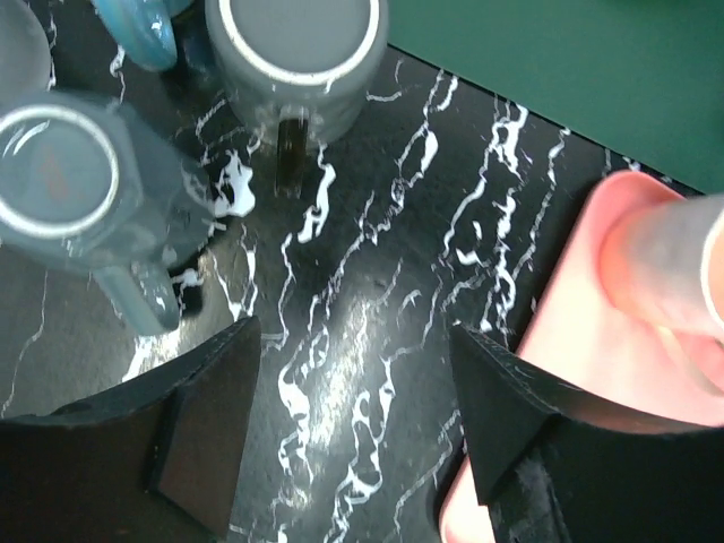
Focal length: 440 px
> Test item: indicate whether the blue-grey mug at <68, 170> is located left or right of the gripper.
Pretty sure it's left.
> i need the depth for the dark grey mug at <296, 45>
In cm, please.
Close to 19.4 centimetres.
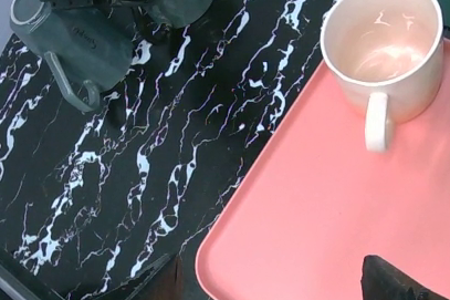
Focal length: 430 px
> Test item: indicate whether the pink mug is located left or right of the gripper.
Pretty sure it's right.
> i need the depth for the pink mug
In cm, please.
Close to 38.6 centimetres.
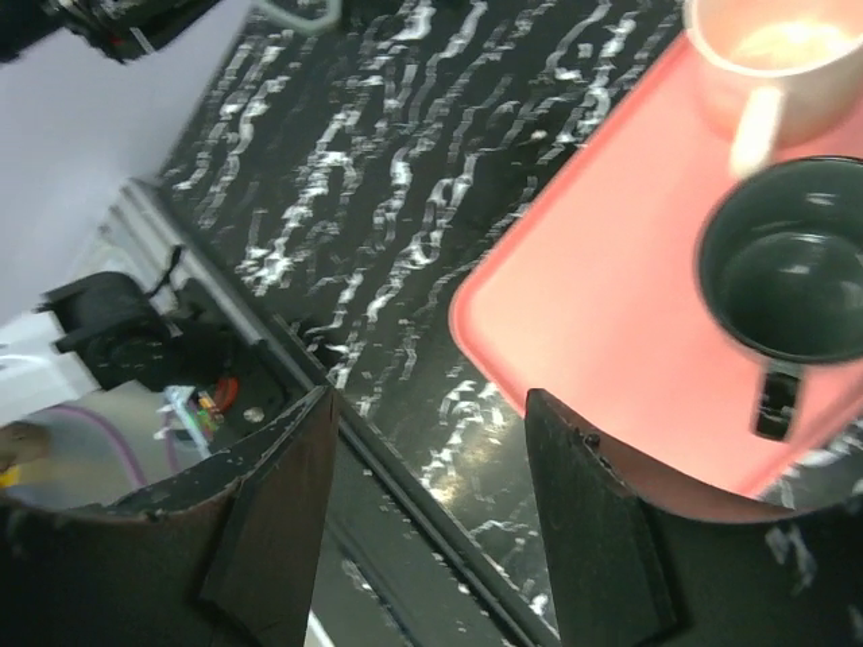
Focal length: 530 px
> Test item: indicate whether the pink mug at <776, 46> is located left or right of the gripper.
Pretty sure it's right.
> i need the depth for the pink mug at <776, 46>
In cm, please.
Close to 31.4 centimetres.
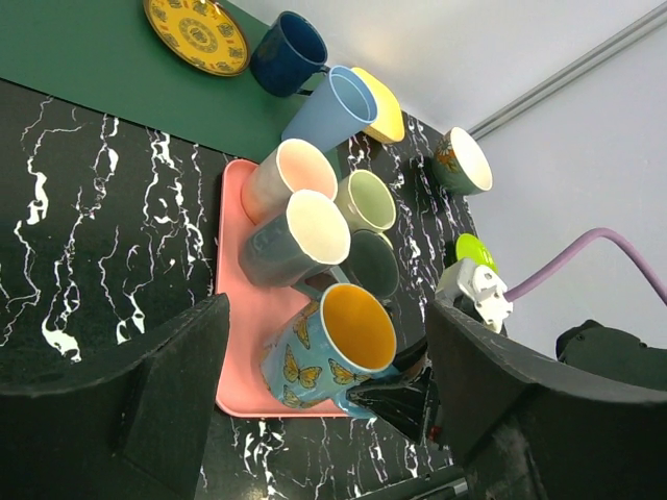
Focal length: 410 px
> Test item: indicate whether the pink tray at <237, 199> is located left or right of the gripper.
Pretty sure it's left.
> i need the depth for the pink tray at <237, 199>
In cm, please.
Close to 49.3 centimetres.
